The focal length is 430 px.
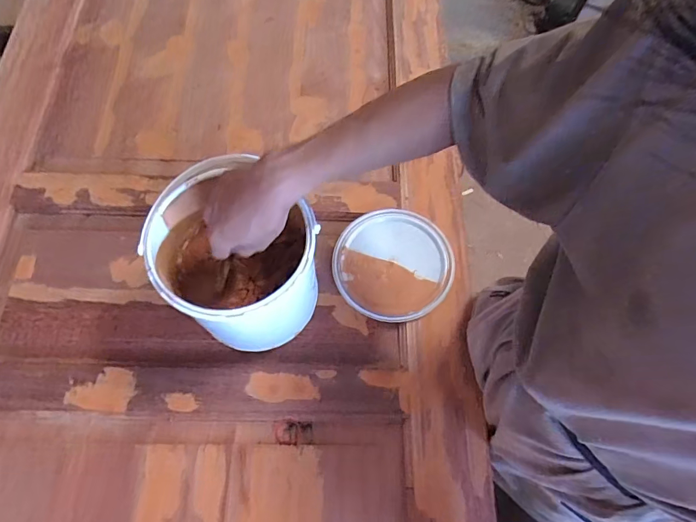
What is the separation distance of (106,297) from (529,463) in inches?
24.07

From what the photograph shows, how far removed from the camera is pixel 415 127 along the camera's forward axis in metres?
0.406

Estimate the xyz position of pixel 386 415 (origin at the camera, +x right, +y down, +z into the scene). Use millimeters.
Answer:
(51, 206, 579)

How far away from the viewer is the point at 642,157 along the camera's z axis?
0.880ft

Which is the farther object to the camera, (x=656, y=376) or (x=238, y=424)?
(x=238, y=424)

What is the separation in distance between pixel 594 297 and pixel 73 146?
2.601ft

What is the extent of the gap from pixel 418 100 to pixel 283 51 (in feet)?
1.761

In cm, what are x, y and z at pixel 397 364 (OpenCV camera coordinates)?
(6.9, 14.4, 60.4)

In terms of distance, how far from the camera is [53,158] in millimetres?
721

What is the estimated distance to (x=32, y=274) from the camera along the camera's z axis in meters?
0.650

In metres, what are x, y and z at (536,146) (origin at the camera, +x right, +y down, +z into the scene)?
(0.142, -0.086, 0.326)

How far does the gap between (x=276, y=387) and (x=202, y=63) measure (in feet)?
1.985

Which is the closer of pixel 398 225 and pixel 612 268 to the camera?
pixel 612 268

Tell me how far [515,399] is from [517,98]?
0.317m

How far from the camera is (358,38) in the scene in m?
0.866

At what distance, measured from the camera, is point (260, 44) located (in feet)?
2.762

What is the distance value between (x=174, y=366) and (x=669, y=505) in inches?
21.75

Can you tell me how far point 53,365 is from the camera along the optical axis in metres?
0.597

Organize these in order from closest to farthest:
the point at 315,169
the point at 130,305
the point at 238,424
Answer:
the point at 315,169, the point at 238,424, the point at 130,305

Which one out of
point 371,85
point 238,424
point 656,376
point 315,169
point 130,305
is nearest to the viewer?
point 656,376

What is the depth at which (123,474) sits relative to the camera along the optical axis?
55.3 cm

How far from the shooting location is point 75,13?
2.692ft

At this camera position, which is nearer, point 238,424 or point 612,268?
point 612,268
